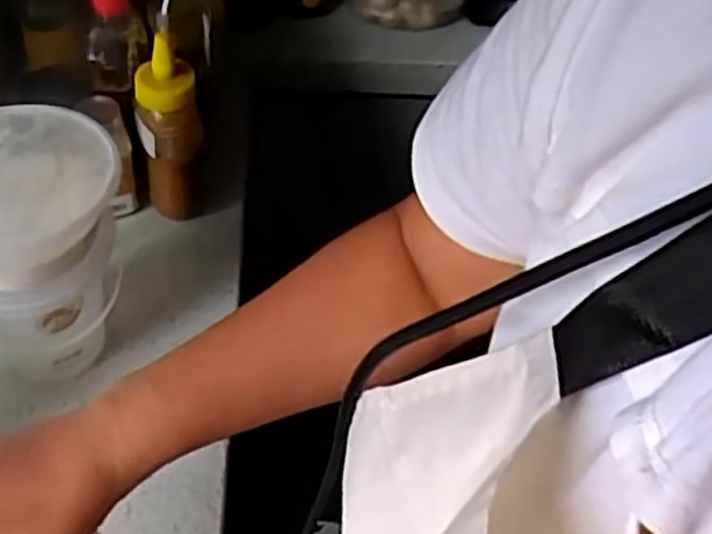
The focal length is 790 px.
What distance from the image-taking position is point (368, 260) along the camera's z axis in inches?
17.03

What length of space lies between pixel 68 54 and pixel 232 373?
42.7 centimetres

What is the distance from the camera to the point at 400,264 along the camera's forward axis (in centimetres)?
43.0

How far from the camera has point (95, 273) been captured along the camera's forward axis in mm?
525

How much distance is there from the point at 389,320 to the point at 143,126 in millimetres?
333

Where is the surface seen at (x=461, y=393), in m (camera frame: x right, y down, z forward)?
(0.033, 0.042, 0.287)

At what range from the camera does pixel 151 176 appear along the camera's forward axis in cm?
69.9

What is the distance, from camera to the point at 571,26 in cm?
24.1

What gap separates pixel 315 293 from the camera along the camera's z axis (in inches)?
16.97

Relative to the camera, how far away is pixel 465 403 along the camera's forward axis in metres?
0.284

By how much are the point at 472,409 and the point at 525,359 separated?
0.028 meters

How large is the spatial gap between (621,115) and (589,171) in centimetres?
2.1

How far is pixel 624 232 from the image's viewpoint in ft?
0.726

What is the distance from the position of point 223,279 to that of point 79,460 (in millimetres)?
341

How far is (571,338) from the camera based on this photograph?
252 mm

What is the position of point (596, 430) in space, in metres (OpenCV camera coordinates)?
(0.065, 0.045, 0.250)

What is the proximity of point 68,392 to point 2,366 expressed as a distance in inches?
2.55

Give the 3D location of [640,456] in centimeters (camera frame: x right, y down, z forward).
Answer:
(6.8, 4.7, 22.4)
